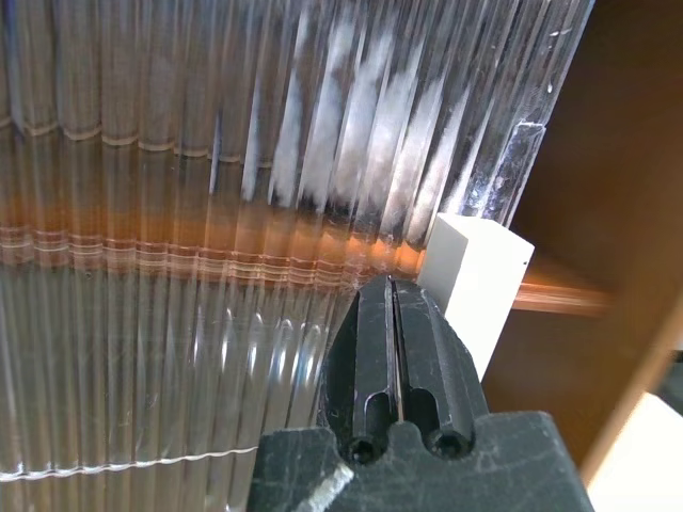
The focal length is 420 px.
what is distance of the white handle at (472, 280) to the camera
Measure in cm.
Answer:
10.0 centimeters
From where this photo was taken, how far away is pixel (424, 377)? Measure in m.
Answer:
0.075 meters
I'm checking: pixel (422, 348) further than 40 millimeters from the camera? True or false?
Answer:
true
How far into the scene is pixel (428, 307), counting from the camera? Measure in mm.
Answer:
97 millimeters
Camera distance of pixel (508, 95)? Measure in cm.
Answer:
12.2 centimeters
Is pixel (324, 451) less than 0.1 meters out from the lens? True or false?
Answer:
true
